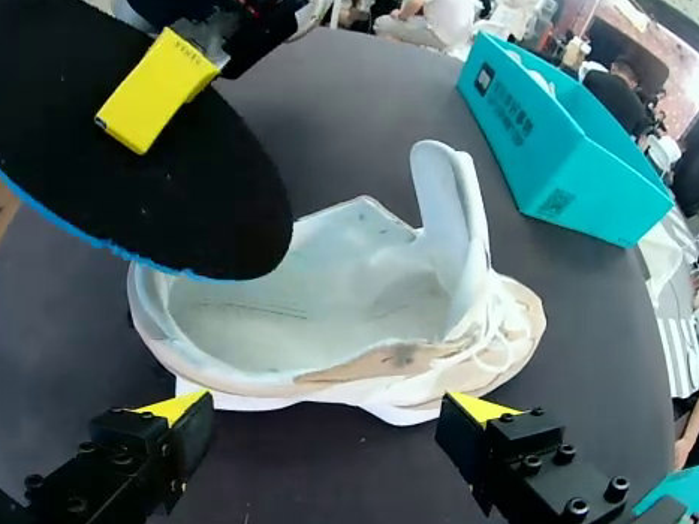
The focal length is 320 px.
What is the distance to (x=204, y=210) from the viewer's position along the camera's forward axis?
0.095 meters

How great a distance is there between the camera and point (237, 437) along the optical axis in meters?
0.179

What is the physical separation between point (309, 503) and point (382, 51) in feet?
2.499

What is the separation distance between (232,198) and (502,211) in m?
0.342

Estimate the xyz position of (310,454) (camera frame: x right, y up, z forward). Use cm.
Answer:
(-2.5, -13.0, 18.3)

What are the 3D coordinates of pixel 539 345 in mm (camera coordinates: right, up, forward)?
(192, -79, 266)

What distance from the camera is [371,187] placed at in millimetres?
326

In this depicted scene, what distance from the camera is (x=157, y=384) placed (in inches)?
7.22

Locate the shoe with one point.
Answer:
(337, 309)

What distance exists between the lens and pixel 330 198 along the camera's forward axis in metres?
0.306

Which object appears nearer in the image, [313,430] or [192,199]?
[192,199]

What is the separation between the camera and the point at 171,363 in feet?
0.389

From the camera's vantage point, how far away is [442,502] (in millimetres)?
177

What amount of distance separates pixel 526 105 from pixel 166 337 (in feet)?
1.525

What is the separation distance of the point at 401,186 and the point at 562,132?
0.209m

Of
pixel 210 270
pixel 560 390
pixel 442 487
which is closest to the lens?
pixel 210 270

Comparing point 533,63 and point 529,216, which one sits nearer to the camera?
point 529,216

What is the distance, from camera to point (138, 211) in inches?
2.89
